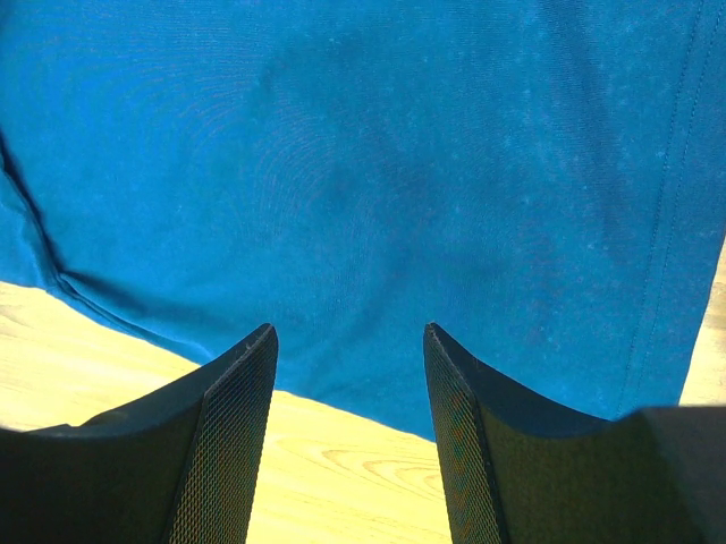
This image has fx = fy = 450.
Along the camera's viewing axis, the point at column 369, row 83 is 208 millimetres out.
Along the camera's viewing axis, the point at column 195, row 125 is 242 millimetres out.
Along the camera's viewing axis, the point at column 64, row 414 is 383 millimetres out.
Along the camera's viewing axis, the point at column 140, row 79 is 242 millimetres out.
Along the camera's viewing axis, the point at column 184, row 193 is 260 millimetres out.
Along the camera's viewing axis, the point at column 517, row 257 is 217 millimetres out.
